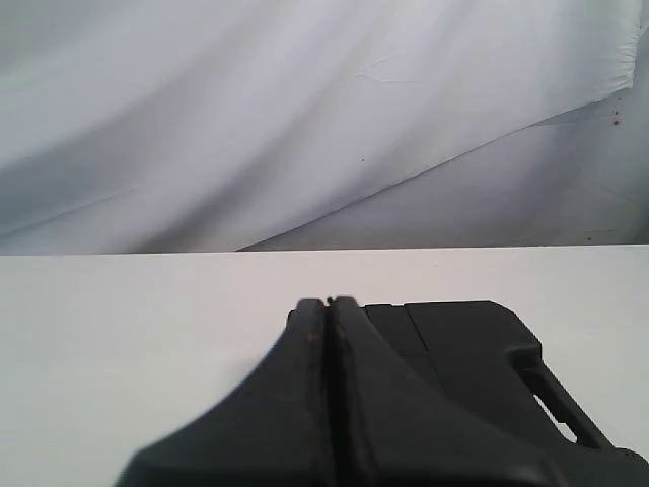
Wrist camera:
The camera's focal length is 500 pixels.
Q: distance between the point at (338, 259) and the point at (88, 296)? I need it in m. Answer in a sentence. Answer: Measured in 3D, the distance from the point at (338, 259) to the point at (88, 296) is 0.317 m.
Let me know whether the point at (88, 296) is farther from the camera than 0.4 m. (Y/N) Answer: Y
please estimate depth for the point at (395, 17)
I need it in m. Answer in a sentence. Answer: The camera is separated from the point at (395, 17) by 0.879 m.
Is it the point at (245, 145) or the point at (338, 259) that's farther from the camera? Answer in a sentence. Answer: Comparing the point at (245, 145) with the point at (338, 259), the object at greater depth is the point at (245, 145).
